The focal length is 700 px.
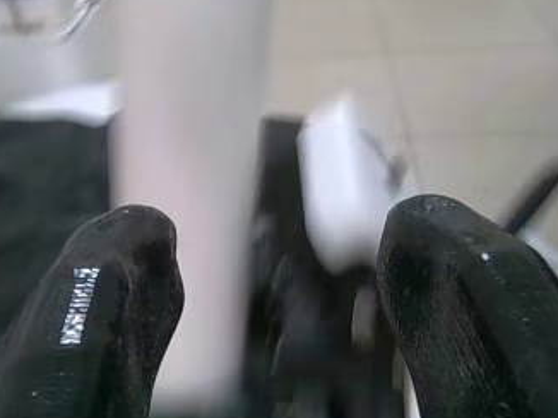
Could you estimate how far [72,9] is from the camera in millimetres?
1215

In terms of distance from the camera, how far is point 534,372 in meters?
0.06

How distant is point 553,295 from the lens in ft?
0.23

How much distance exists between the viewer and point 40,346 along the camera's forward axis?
63 mm

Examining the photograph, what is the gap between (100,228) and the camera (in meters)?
0.09

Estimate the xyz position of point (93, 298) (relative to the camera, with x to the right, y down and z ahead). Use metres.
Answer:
(-0.019, 0.009, 0.069)

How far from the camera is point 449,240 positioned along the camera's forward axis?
0.275ft

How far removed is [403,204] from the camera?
0.10 meters

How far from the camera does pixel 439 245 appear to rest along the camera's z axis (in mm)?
85

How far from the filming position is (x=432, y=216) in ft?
0.30
